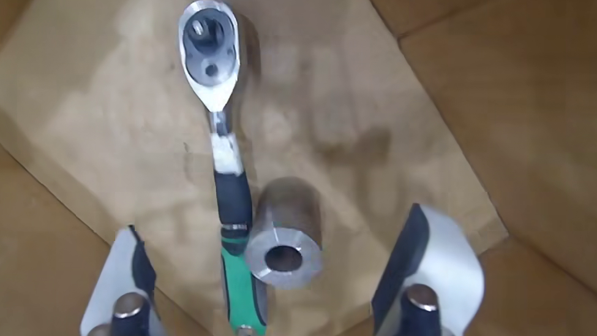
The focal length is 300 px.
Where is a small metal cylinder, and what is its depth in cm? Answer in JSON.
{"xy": [284, 243], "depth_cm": 14.7}
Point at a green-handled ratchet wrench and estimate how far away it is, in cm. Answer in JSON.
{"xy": [208, 29], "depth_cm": 12.9}
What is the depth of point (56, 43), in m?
0.153
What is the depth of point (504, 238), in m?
0.194
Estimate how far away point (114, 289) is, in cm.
8.8
